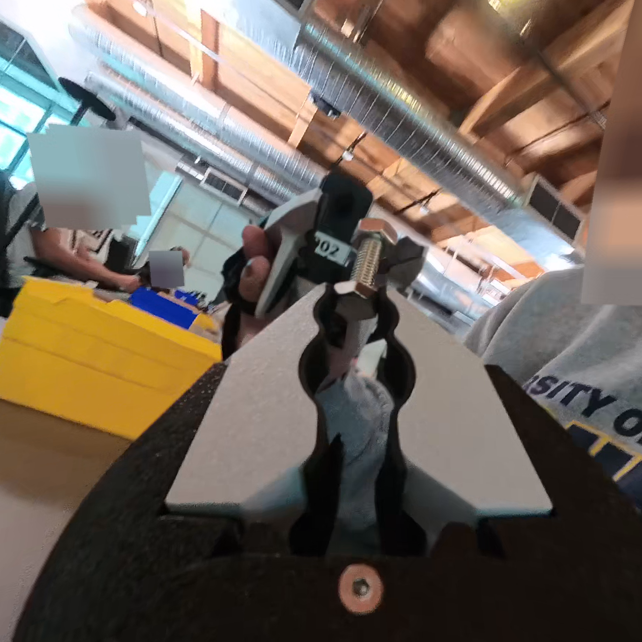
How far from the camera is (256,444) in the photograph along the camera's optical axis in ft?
0.245

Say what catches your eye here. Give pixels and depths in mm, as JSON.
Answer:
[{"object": "nut", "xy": [351, 292], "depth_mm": 132}, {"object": "steel bolt", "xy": [368, 256], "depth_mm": 142}]

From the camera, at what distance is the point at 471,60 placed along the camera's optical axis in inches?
115.30

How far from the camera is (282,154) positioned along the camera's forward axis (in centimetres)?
473.3

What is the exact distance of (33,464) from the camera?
27.0cm

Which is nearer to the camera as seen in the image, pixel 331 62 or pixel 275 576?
pixel 275 576

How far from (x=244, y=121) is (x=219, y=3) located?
214.2 cm

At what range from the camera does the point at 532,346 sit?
0.328 meters

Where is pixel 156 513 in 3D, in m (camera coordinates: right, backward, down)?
(-0.027, -0.065, 0.032)

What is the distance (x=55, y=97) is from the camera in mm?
5006

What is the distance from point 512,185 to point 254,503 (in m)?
3.449

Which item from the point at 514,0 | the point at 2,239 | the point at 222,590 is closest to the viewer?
the point at 222,590

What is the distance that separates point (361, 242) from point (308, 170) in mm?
5008

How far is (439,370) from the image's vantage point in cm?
9.0

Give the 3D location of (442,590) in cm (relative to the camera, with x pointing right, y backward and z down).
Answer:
(1.6, -4.8, 3.6)

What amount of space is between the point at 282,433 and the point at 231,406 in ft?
0.047

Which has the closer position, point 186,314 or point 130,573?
point 130,573

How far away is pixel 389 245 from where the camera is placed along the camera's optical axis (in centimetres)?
15.0
